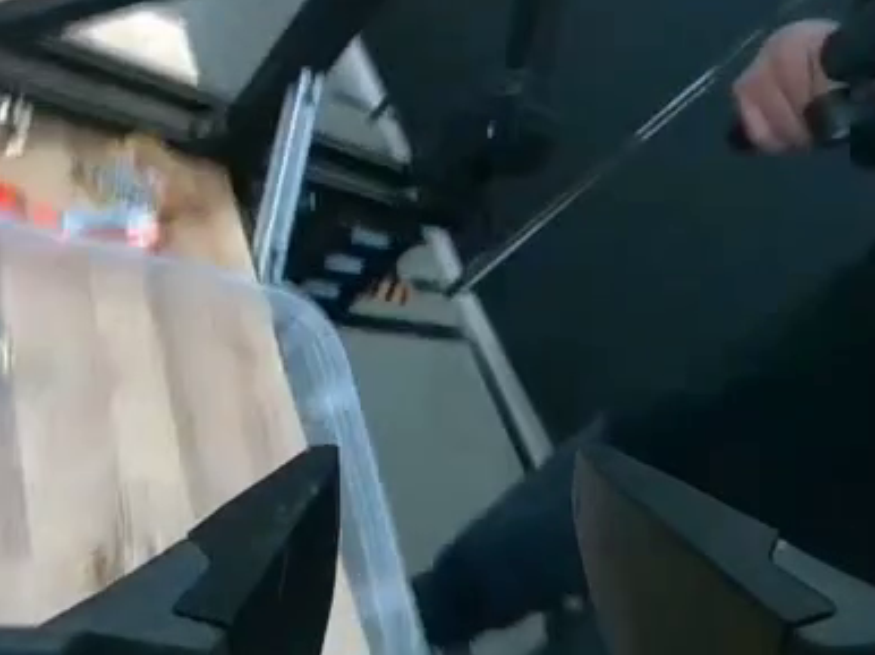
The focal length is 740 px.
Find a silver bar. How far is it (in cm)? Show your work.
Pixel: (302, 96)
Edges: (263, 279), (307, 70)
Size in pixels = sqrt((307 - 263)^2 + (279 - 70)^2) = 214 px
Physical size ≈ 15.8 cm
Distance = focal length * physical size / size in pixels = 740 * 15.8 / 214 = 54.6 cm
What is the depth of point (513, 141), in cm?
71.2
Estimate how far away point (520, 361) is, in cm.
242.7
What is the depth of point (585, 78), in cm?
232.2
